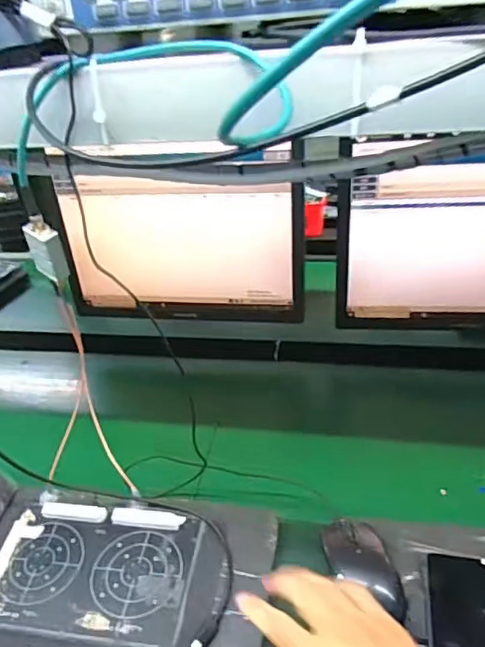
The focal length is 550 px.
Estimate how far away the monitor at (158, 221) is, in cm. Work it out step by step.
Edge pixels: (59, 232), (302, 232)
Physical size ≈ 34.9 cm
Apparent size = 302 - 59 = 243 px
Distance = focal length × physical size / apparent size = 550 × 34.9 / 243 = 79.0 cm
